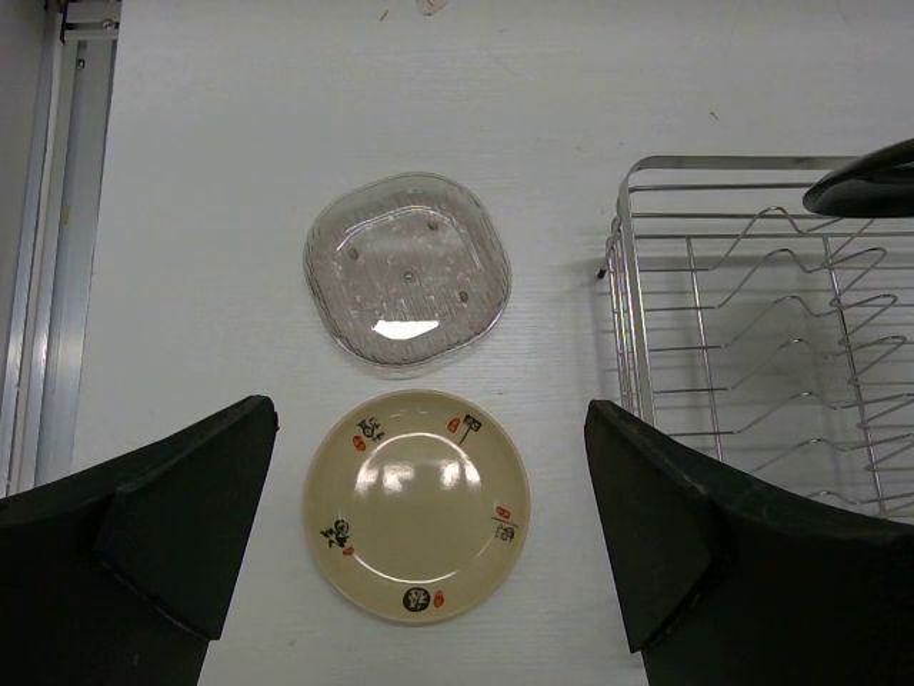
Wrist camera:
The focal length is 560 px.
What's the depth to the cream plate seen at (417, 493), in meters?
0.387
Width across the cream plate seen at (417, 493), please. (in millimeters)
151
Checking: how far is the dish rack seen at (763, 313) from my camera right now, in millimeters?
436
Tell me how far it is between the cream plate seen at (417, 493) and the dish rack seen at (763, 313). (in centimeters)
30.1
